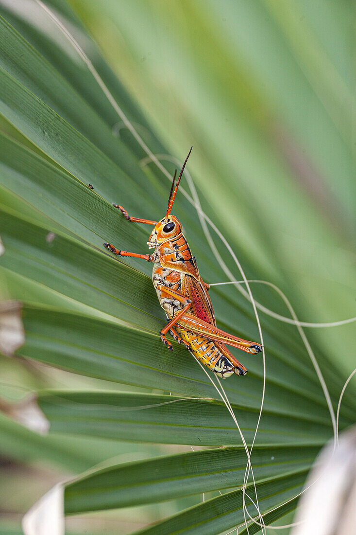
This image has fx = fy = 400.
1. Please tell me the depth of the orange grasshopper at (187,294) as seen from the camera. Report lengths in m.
That's 0.140 metres.
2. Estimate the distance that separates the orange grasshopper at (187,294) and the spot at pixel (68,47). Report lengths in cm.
Somewhere around 9.0 centimetres.
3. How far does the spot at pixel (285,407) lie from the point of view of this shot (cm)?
Close to 16.0 centimetres.
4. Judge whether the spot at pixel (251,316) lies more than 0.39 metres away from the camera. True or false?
false
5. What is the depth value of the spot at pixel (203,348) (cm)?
13.3 centimetres from the camera.
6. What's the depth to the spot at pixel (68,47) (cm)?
Looks like 12.9 centimetres.
